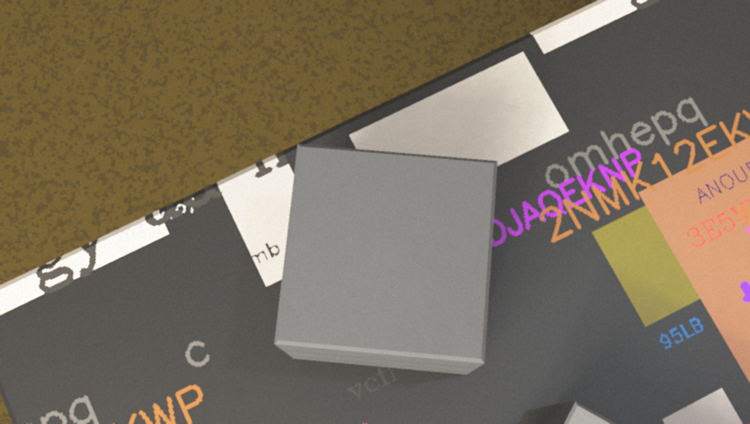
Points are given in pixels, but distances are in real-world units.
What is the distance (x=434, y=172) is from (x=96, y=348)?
115 mm

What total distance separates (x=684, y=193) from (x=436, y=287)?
0.324ft

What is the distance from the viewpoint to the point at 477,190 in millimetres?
224

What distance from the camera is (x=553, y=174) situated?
0.276 metres

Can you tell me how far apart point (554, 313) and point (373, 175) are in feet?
0.253

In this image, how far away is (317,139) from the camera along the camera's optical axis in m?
0.279

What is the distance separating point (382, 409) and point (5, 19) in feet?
3.115

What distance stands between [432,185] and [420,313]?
0.104 feet

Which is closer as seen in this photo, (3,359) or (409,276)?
(409,276)

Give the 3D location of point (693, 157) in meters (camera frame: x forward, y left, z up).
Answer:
(0.277, -0.096, 0.016)

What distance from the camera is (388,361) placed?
0.240m

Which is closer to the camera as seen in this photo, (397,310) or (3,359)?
(397,310)

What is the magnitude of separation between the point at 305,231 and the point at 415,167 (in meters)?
0.031

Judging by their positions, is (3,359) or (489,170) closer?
(489,170)

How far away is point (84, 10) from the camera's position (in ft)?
3.486

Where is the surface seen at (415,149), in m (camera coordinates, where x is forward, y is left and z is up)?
(0.278, -0.012, 0.019)

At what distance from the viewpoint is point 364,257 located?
22.0cm

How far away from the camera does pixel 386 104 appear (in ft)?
0.927

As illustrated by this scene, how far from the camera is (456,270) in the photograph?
0.720 ft

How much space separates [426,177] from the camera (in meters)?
0.225

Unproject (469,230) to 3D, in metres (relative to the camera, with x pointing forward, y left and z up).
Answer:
(0.222, -0.023, -0.004)
